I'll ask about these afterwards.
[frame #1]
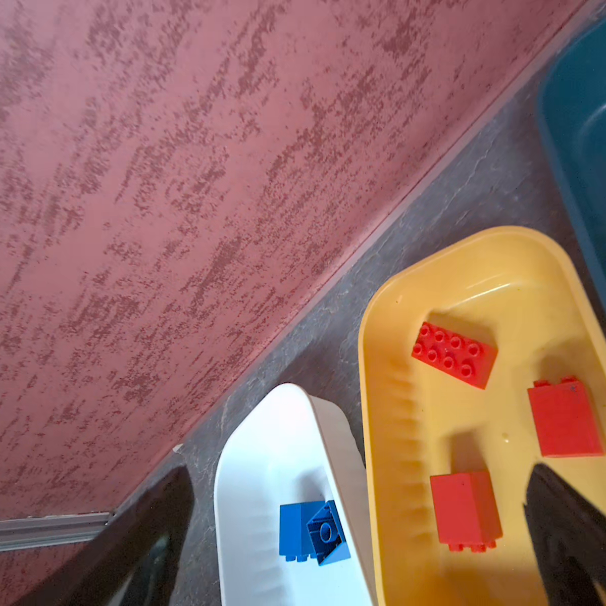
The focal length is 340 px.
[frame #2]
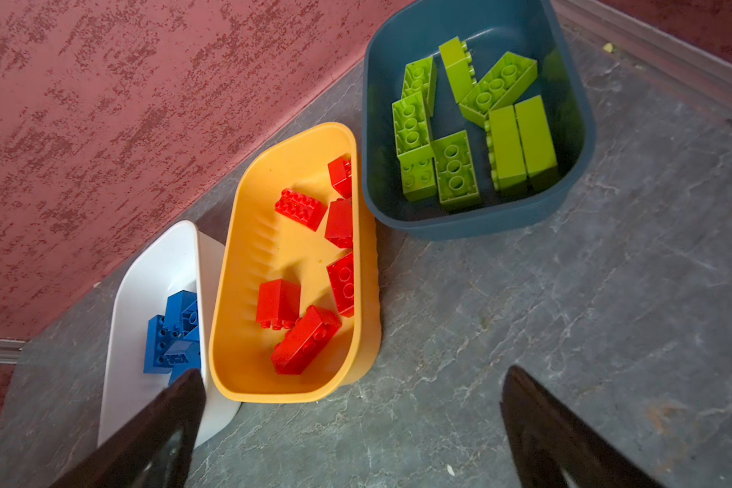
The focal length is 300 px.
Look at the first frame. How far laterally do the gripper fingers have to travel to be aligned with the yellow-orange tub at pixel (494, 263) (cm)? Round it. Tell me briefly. Best guess: 11 cm right.
